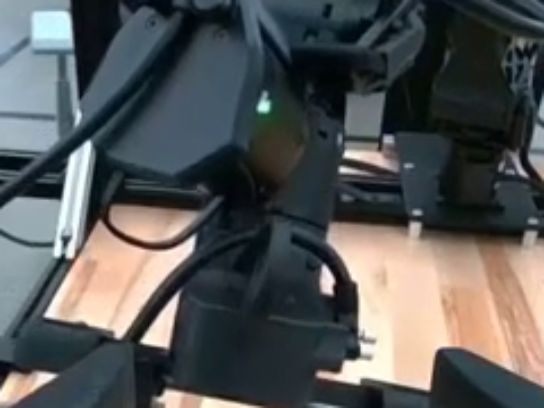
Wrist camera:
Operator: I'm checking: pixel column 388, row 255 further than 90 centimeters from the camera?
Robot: No.
